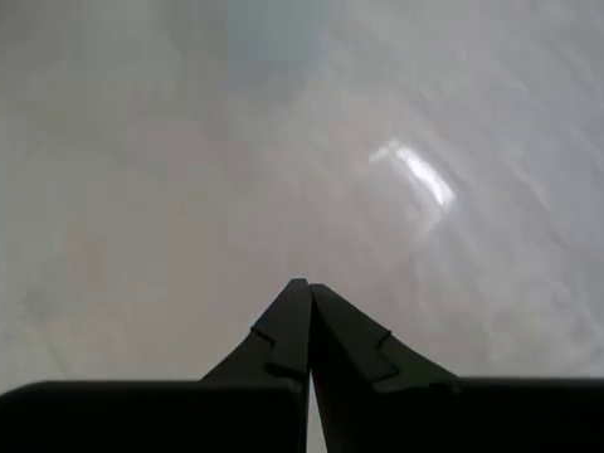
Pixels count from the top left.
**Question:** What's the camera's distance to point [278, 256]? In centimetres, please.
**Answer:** Point [278, 256] appears at a camera distance of 24.2cm.

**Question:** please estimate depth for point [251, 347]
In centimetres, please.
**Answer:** The depth of point [251, 347] is 6.6cm.

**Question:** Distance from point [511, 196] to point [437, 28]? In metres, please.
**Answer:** Point [437, 28] and point [511, 196] sit about 0.109m from each other.

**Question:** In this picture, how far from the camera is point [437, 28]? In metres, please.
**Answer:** From where the picture was taken, point [437, 28] is about 0.247m away.

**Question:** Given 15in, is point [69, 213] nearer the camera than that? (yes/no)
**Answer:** Yes

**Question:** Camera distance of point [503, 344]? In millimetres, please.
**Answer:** The distance from the camera to point [503, 344] is 215mm.

